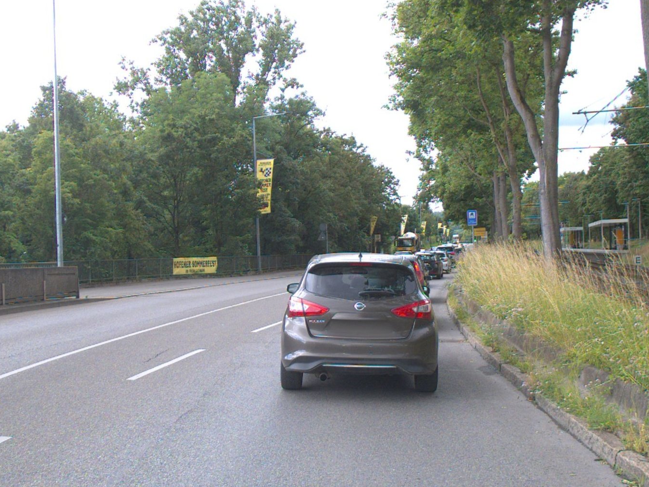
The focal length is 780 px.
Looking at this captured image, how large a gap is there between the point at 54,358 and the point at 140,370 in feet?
6.07

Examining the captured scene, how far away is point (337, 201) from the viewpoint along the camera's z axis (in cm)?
7318

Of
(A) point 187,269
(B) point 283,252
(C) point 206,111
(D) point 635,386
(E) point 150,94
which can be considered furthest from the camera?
(E) point 150,94

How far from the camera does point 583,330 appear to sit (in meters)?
8.43

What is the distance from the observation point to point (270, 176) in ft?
176

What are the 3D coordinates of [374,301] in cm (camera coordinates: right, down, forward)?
(53, 59, 824)

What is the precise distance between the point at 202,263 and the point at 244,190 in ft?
19.3

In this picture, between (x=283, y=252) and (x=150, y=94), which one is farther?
(x=150, y=94)

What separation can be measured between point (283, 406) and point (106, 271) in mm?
30818

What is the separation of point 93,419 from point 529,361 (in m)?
5.27

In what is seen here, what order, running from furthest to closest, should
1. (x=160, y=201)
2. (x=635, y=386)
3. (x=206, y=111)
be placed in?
1. (x=206, y=111)
2. (x=160, y=201)
3. (x=635, y=386)

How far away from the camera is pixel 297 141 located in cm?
7060

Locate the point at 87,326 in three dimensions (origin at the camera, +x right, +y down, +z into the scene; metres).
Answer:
(-4.96, 1.66, 16.12)

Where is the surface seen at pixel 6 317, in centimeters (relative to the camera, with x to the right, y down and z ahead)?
(-754, 167, 1826)

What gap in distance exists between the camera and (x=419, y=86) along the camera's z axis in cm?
2423

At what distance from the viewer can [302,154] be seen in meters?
72.9

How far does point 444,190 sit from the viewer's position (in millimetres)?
59916

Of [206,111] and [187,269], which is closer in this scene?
[187,269]

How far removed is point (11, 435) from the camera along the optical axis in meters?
6.44

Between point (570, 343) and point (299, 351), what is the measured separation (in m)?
3.30

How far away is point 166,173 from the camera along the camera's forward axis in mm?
49449

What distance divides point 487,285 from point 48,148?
997 inches

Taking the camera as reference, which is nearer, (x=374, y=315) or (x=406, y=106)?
(x=374, y=315)
